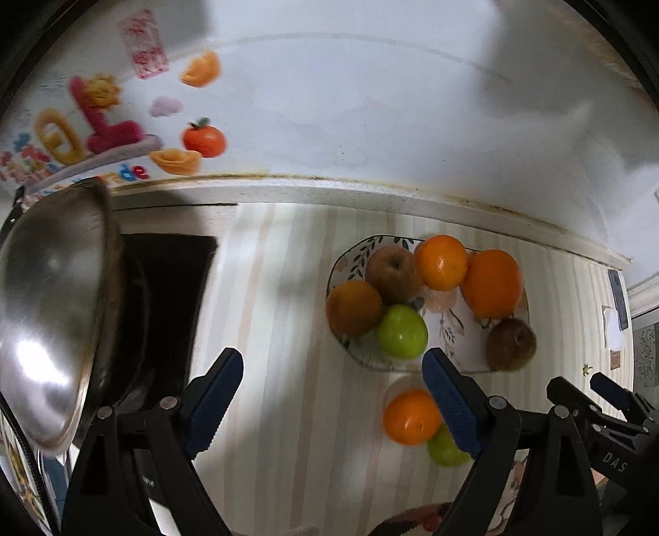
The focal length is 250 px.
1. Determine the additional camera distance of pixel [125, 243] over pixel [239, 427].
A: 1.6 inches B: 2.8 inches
B
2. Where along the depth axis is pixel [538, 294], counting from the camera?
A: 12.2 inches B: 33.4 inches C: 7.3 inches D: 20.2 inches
A
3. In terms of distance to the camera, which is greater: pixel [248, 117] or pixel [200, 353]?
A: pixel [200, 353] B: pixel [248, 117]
A
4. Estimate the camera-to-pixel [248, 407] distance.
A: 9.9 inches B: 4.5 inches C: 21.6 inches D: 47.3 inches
A
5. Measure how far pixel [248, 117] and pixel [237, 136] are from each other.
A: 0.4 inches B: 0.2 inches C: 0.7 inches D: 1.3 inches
D
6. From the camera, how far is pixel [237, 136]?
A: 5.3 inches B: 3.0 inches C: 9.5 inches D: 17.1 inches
C
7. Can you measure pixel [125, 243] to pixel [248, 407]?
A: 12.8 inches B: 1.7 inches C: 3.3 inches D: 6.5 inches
A
